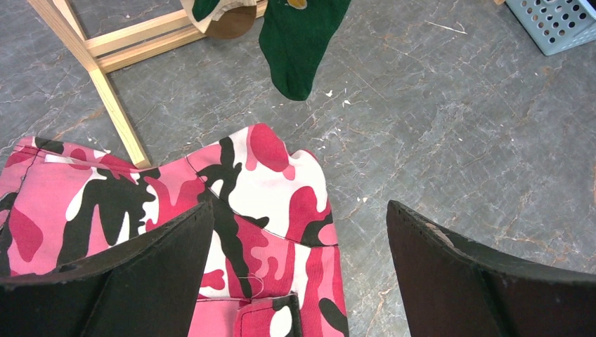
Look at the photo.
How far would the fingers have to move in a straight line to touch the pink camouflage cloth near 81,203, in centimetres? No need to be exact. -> About 22 centimetres.
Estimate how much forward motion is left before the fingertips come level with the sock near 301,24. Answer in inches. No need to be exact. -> About 4 inches.
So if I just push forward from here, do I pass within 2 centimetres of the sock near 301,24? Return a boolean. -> False
